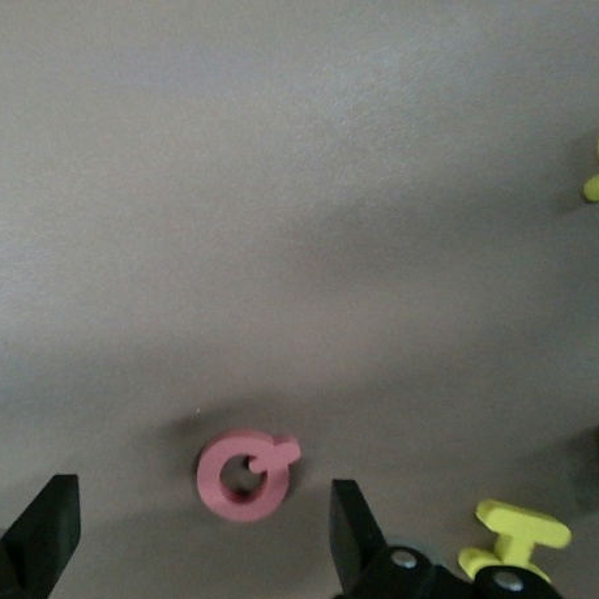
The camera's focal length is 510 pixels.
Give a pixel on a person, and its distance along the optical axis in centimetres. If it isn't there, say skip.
skip
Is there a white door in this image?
Nope.
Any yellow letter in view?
Yep.
